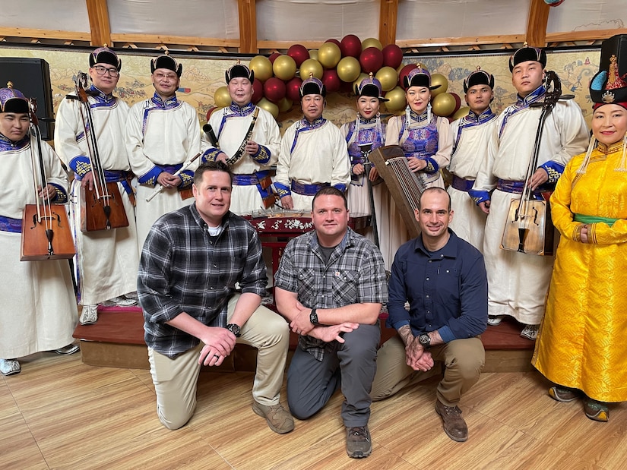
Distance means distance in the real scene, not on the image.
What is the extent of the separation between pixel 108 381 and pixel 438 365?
2.17m

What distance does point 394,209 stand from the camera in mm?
4004

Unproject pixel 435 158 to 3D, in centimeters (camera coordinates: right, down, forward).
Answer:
(105, -66, 366)

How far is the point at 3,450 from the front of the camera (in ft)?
7.04

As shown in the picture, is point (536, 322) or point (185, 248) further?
point (536, 322)

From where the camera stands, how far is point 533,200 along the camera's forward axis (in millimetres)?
2834

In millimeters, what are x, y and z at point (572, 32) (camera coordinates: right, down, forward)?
(3166, -2479, 5176)

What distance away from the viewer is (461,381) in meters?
2.21

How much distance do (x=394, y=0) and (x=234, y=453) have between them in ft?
18.8

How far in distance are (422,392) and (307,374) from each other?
80cm

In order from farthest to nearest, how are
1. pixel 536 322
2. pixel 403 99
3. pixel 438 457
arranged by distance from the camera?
pixel 403 99
pixel 536 322
pixel 438 457

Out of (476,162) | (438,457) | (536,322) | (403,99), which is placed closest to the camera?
(438,457)

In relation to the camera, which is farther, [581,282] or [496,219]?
[496,219]

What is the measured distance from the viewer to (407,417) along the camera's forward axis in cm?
240

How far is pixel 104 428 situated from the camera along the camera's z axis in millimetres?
2309

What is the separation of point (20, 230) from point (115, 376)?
3.92ft

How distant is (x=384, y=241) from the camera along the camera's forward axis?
4125 millimetres

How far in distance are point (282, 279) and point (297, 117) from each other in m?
4.12

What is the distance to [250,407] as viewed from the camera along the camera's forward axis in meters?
2.51

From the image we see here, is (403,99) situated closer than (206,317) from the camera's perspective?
No

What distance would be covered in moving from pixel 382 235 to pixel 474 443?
222 cm

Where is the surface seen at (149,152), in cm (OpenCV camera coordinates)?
(-133, -66, 342)

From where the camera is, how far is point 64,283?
10.1 feet
